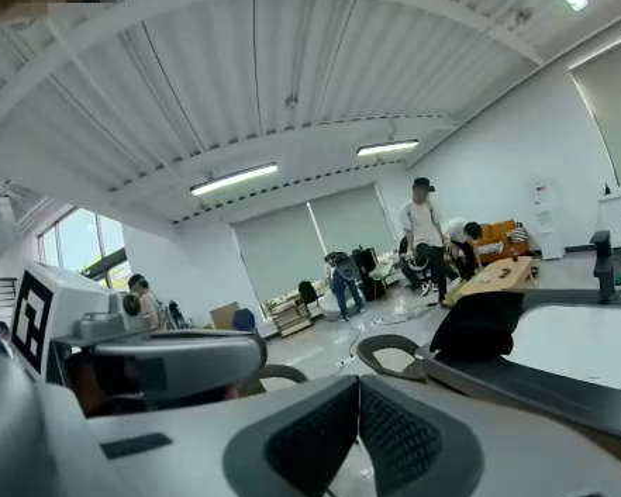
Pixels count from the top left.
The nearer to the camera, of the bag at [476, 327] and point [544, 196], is the bag at [476, 327].
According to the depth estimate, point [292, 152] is 3.36 m from the camera.
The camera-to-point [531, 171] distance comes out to 2.13 m.
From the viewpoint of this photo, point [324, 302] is 4.15 m away.
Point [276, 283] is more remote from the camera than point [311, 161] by 0.82 m.
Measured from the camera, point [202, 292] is 4.35 m away.
